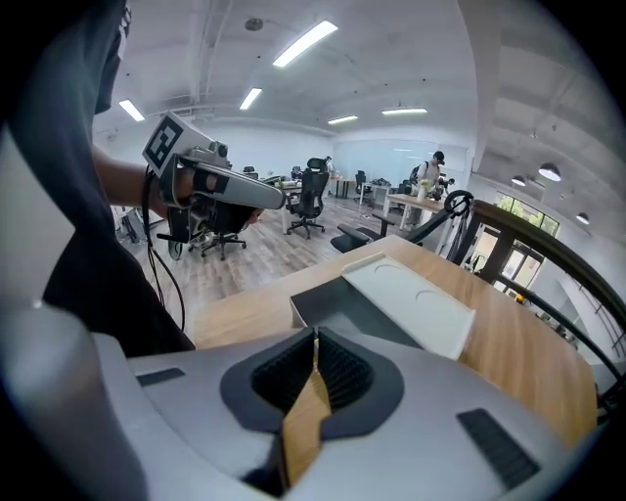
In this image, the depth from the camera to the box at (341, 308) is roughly 0.23 m.
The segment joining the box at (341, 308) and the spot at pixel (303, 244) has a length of 2.00 m.
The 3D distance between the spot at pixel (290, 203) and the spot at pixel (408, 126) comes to 4.45 m.
